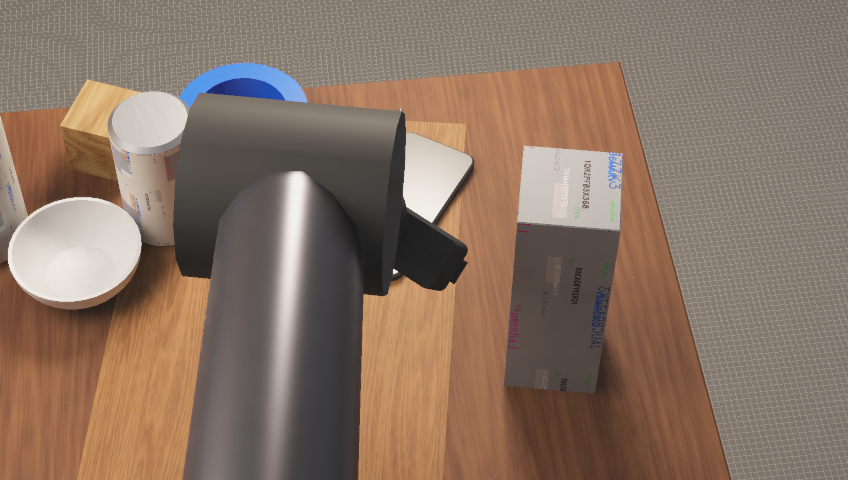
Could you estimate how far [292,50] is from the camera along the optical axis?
2844 mm

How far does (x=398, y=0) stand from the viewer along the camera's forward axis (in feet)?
9.58

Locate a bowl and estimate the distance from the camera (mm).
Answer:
(75,252), 1388 mm

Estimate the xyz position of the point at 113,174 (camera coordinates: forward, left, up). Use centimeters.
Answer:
(143.5, 26.1, 5.5)

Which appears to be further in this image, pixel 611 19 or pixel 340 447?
pixel 611 19

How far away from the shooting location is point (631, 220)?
142.0 centimetres

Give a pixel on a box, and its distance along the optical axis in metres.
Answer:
(563,267), 1.193 metres

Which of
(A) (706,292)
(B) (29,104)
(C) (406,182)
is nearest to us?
(C) (406,182)

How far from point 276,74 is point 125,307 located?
24.3 centimetres

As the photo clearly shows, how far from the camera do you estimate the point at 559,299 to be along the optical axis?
4.011ft

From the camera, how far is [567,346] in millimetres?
1267

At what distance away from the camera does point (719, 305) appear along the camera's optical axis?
99.47 inches

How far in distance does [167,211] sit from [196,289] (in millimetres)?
67

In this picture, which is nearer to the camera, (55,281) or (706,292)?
(55,281)

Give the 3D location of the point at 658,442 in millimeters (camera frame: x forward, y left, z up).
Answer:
(1287, -177, -152)

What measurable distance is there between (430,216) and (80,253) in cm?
28.7

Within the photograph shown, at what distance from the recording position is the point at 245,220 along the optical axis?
0.91m

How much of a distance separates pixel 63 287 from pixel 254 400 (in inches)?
24.17

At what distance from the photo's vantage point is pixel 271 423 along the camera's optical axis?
778mm
